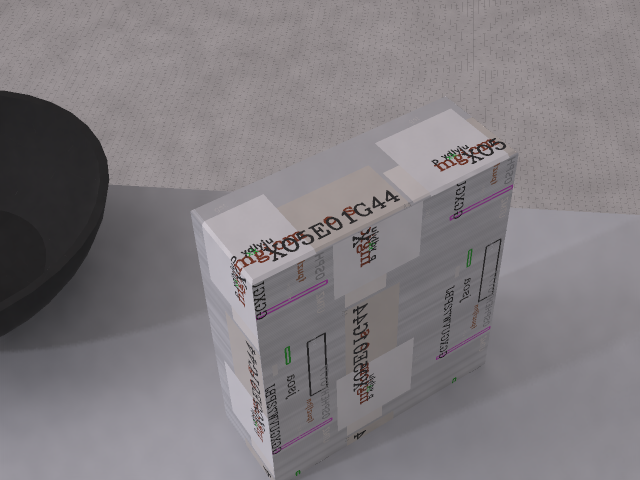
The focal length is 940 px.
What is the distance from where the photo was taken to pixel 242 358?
0.772 feet

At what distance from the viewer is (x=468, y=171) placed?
225 millimetres

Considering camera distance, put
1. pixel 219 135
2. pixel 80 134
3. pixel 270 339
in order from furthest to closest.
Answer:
pixel 219 135, pixel 80 134, pixel 270 339

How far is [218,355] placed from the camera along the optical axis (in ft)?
0.840

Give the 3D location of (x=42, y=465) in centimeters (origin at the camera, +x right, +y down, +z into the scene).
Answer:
(-8.0, 6.5, 27.2)

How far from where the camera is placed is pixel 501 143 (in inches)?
9.14

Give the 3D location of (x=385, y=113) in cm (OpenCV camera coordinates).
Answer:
(10.8, -20.8, 154.1)

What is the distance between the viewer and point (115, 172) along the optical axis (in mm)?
1457

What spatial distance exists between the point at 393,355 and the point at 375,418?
26 millimetres

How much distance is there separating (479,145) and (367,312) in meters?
0.050

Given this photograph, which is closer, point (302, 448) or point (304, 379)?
point (304, 379)

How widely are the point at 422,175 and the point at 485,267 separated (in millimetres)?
43

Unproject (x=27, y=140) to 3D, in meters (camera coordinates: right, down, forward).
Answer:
(-0.106, -0.036, 0.340)

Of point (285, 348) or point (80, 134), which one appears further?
point (80, 134)

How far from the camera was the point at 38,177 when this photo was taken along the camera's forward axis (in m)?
0.339

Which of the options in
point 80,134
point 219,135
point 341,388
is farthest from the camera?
point 219,135

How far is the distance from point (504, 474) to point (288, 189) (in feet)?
0.353

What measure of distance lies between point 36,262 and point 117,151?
3.937ft

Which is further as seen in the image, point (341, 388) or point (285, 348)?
point (341, 388)

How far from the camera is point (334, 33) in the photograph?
1.709m

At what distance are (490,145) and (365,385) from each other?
7.4cm

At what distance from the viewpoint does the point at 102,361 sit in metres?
0.298

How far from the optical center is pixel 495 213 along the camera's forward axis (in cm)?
24.1
